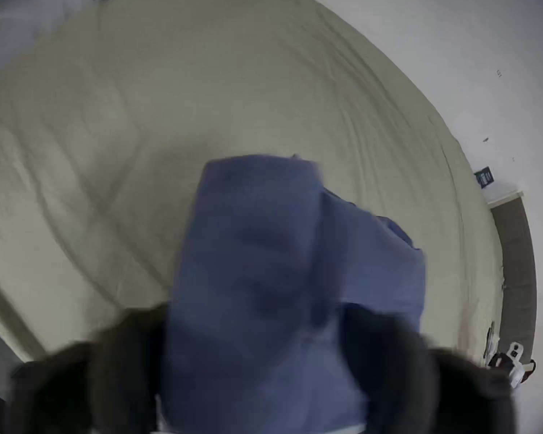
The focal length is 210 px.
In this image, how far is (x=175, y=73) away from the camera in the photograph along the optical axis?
16.5cm

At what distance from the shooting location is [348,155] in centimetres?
22.9

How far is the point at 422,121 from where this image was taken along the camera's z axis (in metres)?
0.468

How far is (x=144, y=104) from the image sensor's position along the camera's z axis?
145mm

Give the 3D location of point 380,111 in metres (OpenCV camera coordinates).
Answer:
(0.200, -0.194, 0.312)

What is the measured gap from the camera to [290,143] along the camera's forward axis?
19.6 cm

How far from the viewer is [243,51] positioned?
0.212 metres

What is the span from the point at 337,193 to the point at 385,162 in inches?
4.97

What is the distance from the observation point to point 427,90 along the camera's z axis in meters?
0.700

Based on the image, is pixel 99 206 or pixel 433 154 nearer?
pixel 99 206

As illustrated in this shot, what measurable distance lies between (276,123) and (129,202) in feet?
0.509

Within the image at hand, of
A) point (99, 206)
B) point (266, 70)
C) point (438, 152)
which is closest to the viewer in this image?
point (99, 206)

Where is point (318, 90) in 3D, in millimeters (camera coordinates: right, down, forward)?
(67, -176, 246)

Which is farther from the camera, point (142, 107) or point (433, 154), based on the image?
point (433, 154)

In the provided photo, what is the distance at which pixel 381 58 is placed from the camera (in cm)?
57.9

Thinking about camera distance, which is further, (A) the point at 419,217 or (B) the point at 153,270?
(A) the point at 419,217

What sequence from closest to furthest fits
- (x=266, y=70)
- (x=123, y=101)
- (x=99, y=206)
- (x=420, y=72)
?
(x=99, y=206) → (x=123, y=101) → (x=266, y=70) → (x=420, y=72)

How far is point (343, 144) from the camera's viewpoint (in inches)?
9.10

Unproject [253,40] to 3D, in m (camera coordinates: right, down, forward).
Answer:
(-0.025, -0.260, 0.228)

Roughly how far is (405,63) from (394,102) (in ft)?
2.068

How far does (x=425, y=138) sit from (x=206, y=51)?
0.522 meters

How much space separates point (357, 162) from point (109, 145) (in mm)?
261

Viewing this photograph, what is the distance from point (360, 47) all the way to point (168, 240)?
0.732 m
